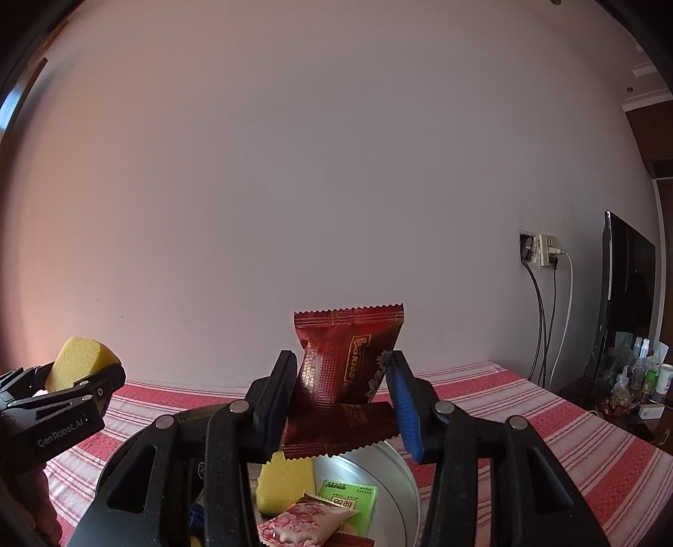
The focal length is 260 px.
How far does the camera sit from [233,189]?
0.37 metres

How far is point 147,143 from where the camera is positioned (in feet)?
1.05

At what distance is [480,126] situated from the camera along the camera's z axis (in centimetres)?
46.6

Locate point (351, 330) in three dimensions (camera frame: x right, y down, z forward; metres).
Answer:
(0.007, 0.017, 0.113)

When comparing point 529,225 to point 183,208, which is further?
point 529,225

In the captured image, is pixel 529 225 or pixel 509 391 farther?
pixel 529 225

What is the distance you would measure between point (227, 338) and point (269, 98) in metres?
0.43

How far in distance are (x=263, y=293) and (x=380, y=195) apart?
257 millimetres

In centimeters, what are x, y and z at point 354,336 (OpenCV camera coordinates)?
(0.8, 2.0, 11.2)

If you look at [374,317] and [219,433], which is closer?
[219,433]

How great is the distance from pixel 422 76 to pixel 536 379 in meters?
0.81

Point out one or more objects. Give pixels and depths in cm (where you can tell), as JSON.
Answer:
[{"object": "pink flowered packet", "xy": [307, 524]}, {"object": "dark monitor", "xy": [626, 295]}, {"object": "dark red snack packet", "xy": [345, 379], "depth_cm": 11.1}, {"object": "green packet", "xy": [351, 503]}]

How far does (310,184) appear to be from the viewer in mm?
401

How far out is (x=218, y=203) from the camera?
0.37m

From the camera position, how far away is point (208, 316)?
380 millimetres

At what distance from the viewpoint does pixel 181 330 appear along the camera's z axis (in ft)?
1.22

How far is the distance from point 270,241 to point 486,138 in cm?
55.6

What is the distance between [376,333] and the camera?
112mm
